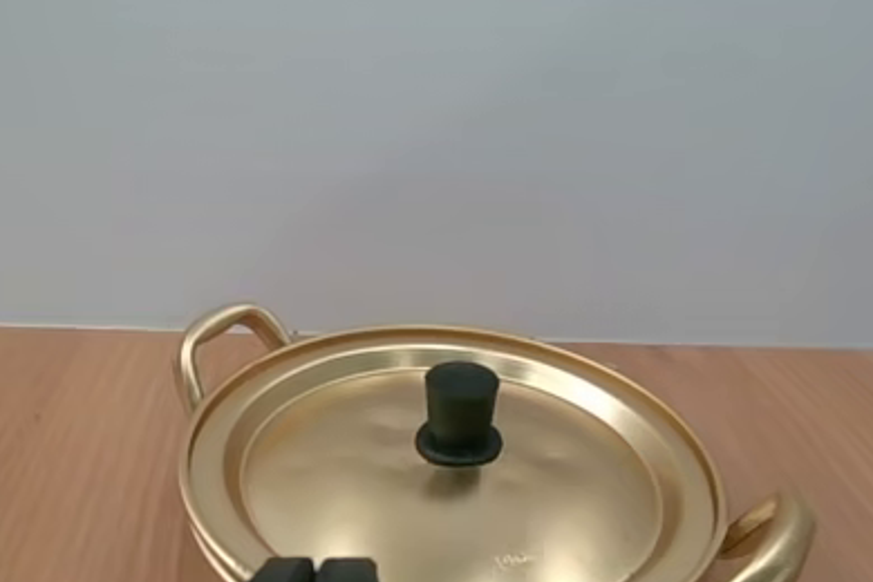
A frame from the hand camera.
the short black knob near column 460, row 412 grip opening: 2.0 centimetres.
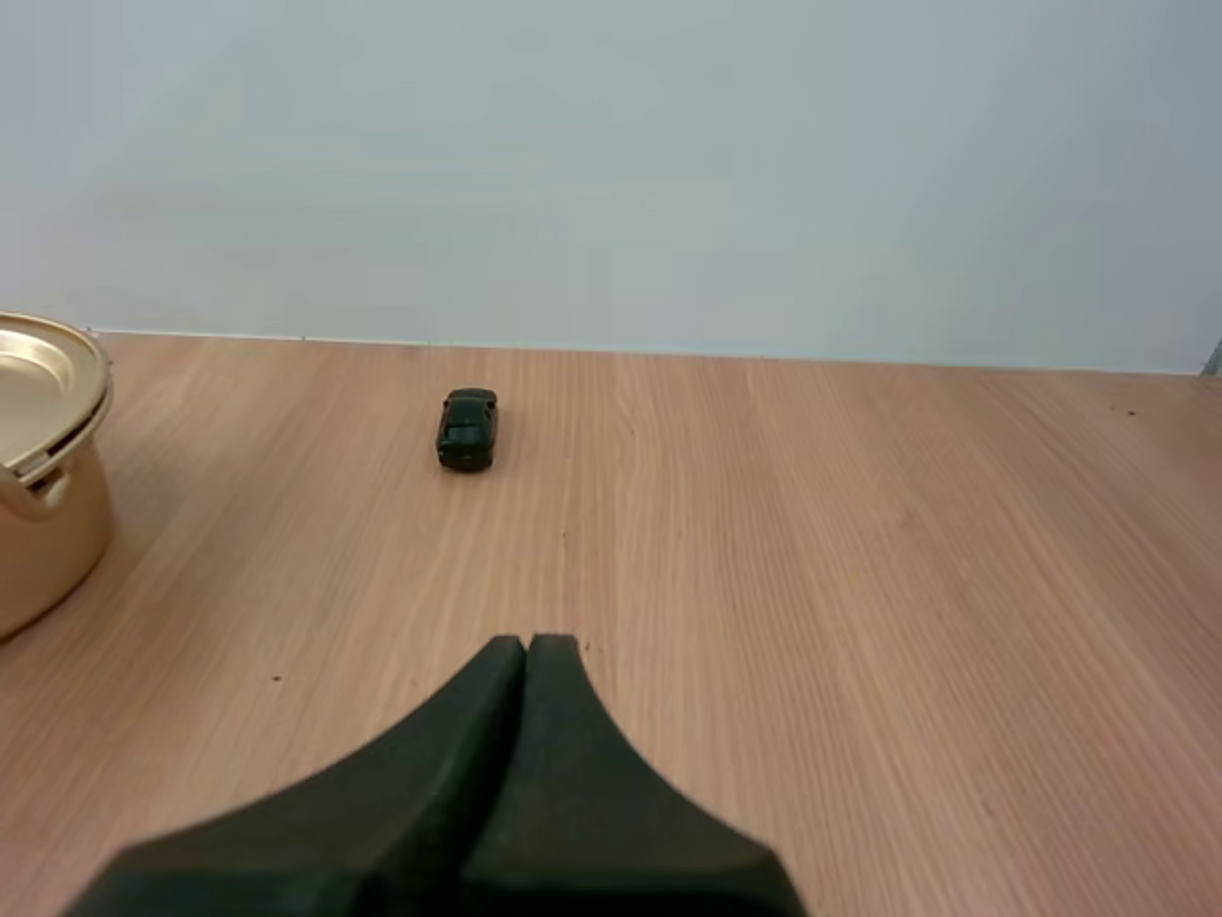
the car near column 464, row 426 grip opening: 2.8 centimetres.
